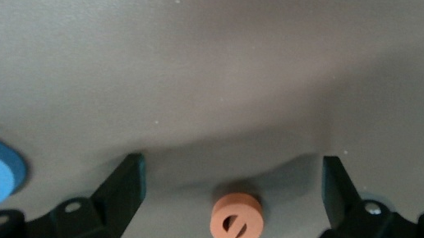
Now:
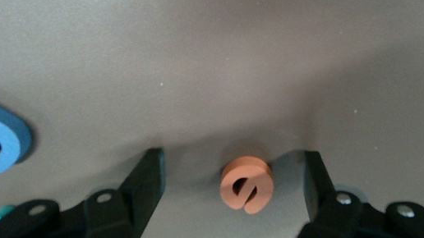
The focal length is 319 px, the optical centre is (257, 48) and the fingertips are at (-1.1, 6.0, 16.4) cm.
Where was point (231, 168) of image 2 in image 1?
[222, 205]
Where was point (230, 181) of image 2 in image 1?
[220, 218]
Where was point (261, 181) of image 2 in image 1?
[251, 219]
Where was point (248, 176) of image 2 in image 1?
[238, 213]
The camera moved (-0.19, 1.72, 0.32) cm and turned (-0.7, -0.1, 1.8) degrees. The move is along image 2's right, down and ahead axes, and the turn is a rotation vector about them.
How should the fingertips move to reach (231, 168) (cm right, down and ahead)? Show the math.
In image 1: (222, 205)
Lens distortion: small
Corrected for the turn = (222, 205) rotated by (0.7, 0.1, -1.8) degrees = (228, 201)
Disparity in y = 201 - 168 = 33 px
Pixels from centre = 201 - 48 = 153 px
Depth = (focal length * move down - pixels from centre * move ahead) / disparity = (319 * 1.72 - 153 * 0.32) / 33 = (548.68 - 48.96) / 33 = 499.72 / 33 = 15.1 cm
Right of the camera = (x - centre x) * depth / focal length = (231 - 257) * 15.1 / 319 = -1.2 cm
Down from the camera = (y - centre y) * depth / focal length = (168 - 48) * 15.1 / 319 = 5.7 cm
From the fingertips = (right, down, depth) - fingertips = (-1.2, 5.7, 15.1) - (-1.1, 6.0, 16.4) = (-0.1, -0.3, -1.3) cm
Between the fingers? yes
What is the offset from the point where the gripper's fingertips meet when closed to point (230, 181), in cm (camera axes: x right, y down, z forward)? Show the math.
In image 1: (220, 218)
Lens distortion: small
Corrected for the turn = (220, 218) rotated by (0.7, 0.1, -1.8) degrees = (226, 214)
Disparity in y = 214 - 181 = 33 px
Pixels from centre = 214 - 48 = 166 px
Depth = (focal length * move down - pixels from centre * move ahead) / disparity = (319 * 1.72 - 166 * 0.32) / 33 = (548.68 - 53.12) / 33 = 495.56 / 33 = 15.0 cm
Right of the camera = (x - centre x) * depth / focal length = (230 - 257) * 15.0 / 319 = -1.3 cm
Down from the camera = (y - centre y) * depth / focal length = (181 - 48) * 15.0 / 319 = 6.3 cm
From the fingertips = (right, down, depth) - fingertips = (-1.3, 6.3, 15.0) - (-1.1, 6.0, 16.4) = (-0.2, 0.3, -1.4) cm
Between the fingers? yes
